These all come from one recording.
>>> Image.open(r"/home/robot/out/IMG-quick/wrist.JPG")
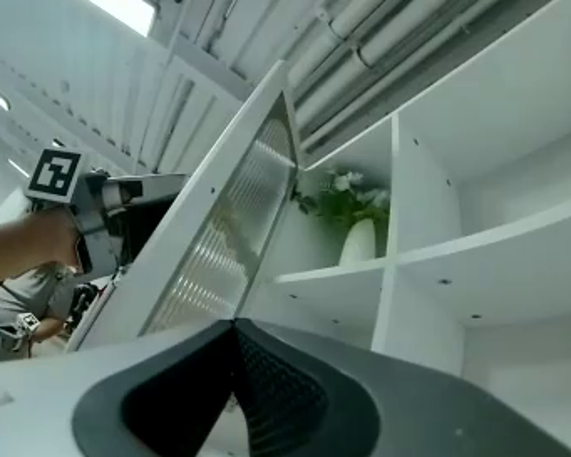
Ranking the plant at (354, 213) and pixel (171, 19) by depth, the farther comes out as pixel (171, 19).
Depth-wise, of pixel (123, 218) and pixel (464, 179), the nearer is pixel (123, 218).
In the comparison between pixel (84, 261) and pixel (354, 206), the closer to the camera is pixel (84, 261).
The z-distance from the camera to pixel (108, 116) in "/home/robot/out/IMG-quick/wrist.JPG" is 211.6 cm.
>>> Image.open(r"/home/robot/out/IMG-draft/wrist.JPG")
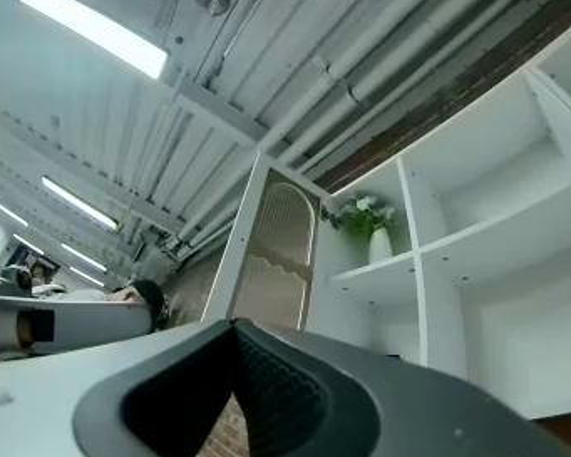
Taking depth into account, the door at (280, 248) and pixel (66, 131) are 295.2 cm apart.
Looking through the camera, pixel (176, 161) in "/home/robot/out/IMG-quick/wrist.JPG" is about 246.0 cm away.
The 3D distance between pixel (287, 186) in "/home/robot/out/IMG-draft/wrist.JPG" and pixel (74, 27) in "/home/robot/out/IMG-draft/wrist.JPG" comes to 157.3 cm.
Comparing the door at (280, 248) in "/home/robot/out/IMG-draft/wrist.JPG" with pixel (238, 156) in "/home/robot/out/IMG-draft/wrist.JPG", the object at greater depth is pixel (238, 156) in "/home/robot/out/IMG-draft/wrist.JPG".
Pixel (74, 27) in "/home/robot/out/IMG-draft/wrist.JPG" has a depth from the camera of 86.8 cm.
